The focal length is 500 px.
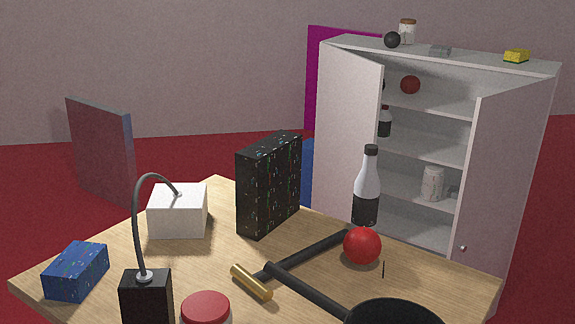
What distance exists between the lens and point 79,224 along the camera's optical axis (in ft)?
8.59

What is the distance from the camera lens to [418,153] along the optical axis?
6.686 feet

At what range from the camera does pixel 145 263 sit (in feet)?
3.51

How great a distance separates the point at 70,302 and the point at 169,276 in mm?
260

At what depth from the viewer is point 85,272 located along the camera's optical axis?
0.96 meters

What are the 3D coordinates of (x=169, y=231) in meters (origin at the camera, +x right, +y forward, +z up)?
(-0.273, 1.145, -0.159)

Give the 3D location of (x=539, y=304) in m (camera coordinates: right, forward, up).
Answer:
(1.085, 2.139, -0.612)

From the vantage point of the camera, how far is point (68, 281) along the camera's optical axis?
929 millimetres

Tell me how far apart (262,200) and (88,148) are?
77.69 inches

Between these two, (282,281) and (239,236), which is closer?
(282,281)

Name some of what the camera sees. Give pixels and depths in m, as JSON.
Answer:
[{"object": "hammer", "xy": [286, 263], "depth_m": 1.045}, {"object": "box", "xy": [75, 272], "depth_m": 0.942}, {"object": "bottle", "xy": [366, 191], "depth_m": 1.111}]

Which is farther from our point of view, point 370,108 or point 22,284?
point 370,108

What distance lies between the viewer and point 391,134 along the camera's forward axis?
7.332ft

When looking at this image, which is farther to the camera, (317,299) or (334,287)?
(334,287)

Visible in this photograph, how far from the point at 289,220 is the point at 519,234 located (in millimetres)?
1871

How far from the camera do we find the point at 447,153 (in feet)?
6.73

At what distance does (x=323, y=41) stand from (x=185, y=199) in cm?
115.9

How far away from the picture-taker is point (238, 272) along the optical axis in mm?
1012
